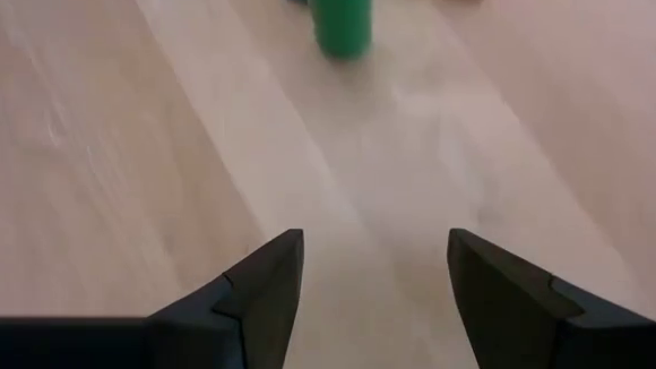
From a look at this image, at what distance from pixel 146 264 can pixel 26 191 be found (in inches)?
3.21

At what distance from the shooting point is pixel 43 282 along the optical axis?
0.635 feet

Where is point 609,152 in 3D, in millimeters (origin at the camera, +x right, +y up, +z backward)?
(137, 16, -171)

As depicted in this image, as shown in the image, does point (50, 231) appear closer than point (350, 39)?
No

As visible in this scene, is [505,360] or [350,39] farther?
[350,39]

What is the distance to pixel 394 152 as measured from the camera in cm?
18.4

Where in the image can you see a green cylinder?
(339, 10)

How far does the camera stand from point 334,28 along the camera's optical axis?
16.8 cm

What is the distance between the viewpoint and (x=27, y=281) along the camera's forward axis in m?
0.20

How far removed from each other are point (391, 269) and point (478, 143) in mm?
76

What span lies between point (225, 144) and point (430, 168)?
0.11 m

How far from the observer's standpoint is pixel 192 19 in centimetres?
21.0

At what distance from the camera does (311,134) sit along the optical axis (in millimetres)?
191

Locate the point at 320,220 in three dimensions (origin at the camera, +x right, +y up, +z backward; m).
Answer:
(-0.003, -0.018, -0.182)

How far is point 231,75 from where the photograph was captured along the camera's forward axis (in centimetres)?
20.2

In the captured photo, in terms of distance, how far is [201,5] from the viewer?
0.694ft

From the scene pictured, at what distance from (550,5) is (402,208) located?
0.14 metres

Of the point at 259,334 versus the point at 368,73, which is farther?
the point at 368,73
